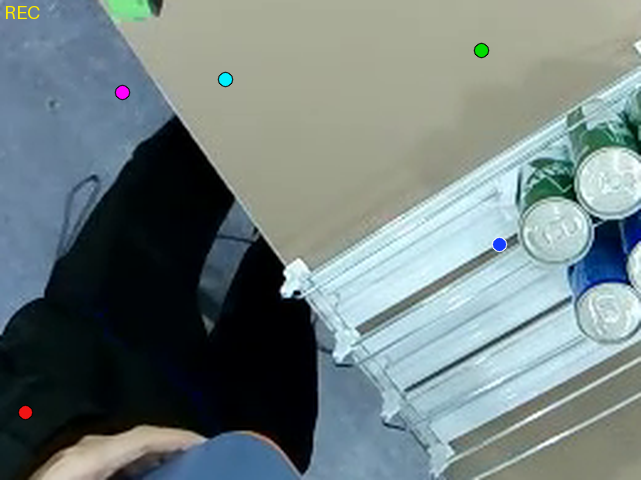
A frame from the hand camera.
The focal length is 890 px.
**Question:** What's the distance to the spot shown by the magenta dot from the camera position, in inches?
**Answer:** Around 69.8 inches.

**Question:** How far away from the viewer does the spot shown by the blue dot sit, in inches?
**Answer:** Its depth is about 29.4 inches.

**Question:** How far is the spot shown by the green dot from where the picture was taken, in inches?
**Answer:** Estimated at 27.3 inches.

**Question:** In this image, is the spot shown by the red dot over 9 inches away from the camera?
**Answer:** yes

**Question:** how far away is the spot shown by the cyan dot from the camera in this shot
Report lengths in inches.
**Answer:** Somewhere near 29.4 inches.

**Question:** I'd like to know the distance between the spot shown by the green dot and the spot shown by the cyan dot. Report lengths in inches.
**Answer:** That's roughly 8.5 inches.

